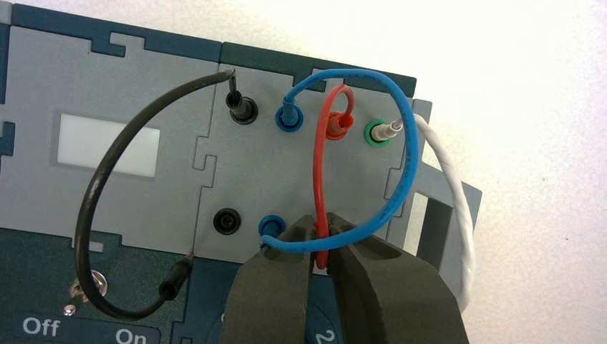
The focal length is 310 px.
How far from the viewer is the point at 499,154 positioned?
249 mm

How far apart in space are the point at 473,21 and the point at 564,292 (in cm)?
24.4

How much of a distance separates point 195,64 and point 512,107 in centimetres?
24.5

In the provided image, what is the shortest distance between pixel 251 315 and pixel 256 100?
0.356 feet

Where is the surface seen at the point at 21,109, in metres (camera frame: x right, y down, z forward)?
(-0.136, -0.032, 0.148)

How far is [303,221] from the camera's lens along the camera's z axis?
125 mm

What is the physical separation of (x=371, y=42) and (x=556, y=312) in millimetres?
283

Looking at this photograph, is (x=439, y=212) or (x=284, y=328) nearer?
(x=284, y=328)

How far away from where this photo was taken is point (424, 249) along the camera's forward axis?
18.2 centimetres

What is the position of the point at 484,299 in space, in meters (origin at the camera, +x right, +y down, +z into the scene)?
(0.161, 0.110, 0.262)

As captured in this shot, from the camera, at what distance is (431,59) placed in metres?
0.239

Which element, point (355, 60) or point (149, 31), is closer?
point (149, 31)

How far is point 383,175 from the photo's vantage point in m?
0.159

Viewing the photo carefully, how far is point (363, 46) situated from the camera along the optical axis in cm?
23.6

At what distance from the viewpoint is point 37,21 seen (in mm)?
144

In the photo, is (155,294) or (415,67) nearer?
(155,294)

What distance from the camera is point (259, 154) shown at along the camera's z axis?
155 millimetres

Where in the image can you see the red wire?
(320, 165)
